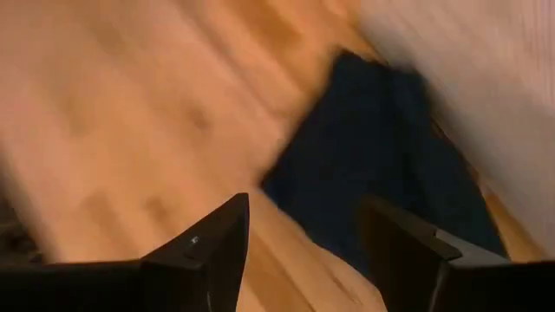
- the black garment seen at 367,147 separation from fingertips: 20.0cm
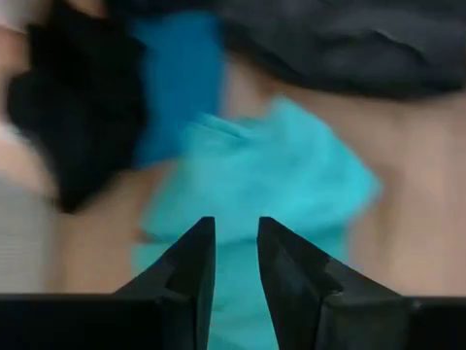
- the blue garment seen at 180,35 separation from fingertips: 31.6cm
